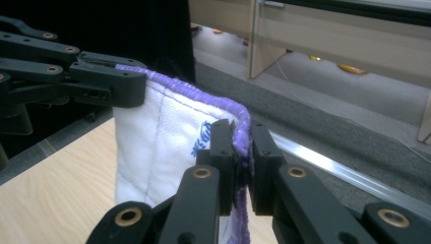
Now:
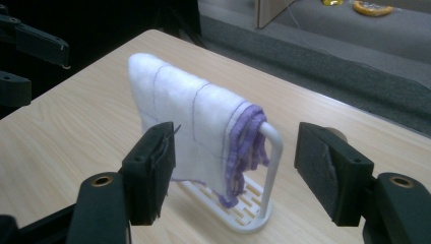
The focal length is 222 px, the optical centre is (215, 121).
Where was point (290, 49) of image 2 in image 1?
[279, 100]
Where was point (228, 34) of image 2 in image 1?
[221, 82]
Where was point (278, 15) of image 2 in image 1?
[268, 67]
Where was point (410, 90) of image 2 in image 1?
[391, 149]
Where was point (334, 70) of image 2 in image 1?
[321, 124]
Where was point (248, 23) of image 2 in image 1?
[241, 73]
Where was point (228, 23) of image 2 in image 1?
[222, 72]
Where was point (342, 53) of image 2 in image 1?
[328, 107]
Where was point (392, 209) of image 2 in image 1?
on the gripper
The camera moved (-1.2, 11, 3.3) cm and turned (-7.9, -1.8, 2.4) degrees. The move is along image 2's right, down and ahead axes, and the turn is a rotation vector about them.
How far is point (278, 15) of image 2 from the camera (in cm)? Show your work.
Match in image 1: (268, 67)
Lens distortion: small
With the camera's turn undone = (268, 67) rotated by (7.9, 1.8, -2.4) degrees = (275, 30)
Shift in y = 30 - 15 = 15 px
Pixels from centre = 30 - 121 = -91 px
Depth = (focal length · move down - pixels from centre · move ahead) / shift = (222 · 11 - (-91) · 3.3) / 15 = (2442 - (-300.3)) / 15 = 2742.3 / 15 = 182.8 cm
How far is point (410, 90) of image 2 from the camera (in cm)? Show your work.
Match in image 1: (391, 149)
Lens distortion: small
With the camera's turn undone = (391, 149) rotated by (7.9, 1.8, -2.4) degrees = (402, 111)
Shift in y = 111 - 90 = 21 px
Pixels from centre = 111 - 121 = -10 px
Depth = (focal length · move down - pixels from centre · move ahead) / shift = (222 · 11 - (-10) · 3.3) / 21 = (2442 - (-33)) / 21 = 2475 / 21 = 117.9 cm
